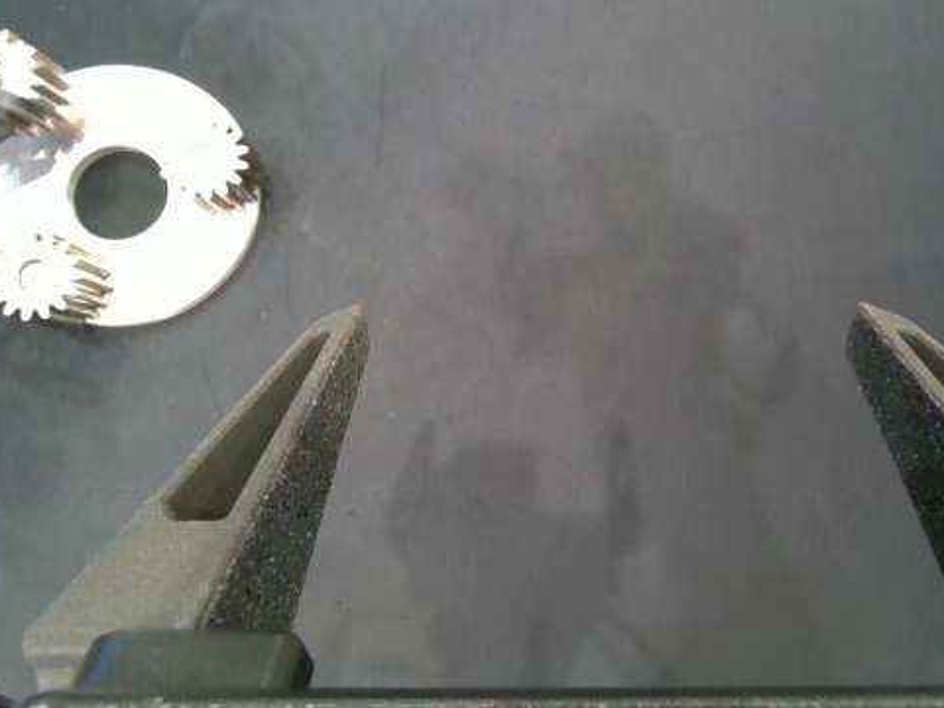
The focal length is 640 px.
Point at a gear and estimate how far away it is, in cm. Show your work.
Position in the image: (50, 276)
Edge pixels: (44, 319), (51, 237)
Apparent size = √((51 − 44)² + (319 − 237)²) = 82 px
Actual size ≈ 4.2 cm
Depth = focal length × actual size / apparent size = 640 × 4.2 / 82 = 32.8 cm
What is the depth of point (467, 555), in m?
0.330
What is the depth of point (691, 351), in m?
0.354
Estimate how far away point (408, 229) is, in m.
0.347
